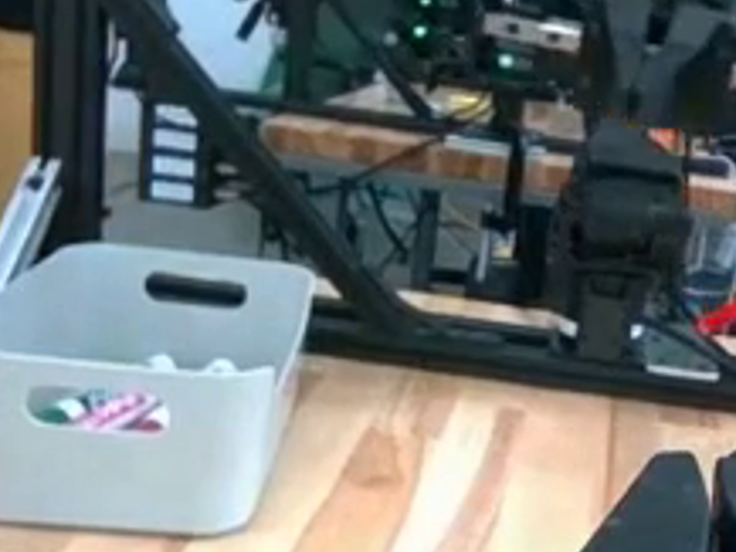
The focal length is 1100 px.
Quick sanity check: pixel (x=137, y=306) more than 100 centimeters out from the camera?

No

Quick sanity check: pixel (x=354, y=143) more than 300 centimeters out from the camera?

No

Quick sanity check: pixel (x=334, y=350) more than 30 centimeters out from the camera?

Yes

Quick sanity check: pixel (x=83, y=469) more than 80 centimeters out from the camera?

No

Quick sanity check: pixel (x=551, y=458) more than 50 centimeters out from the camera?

Yes

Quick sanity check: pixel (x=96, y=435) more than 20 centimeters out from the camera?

Yes

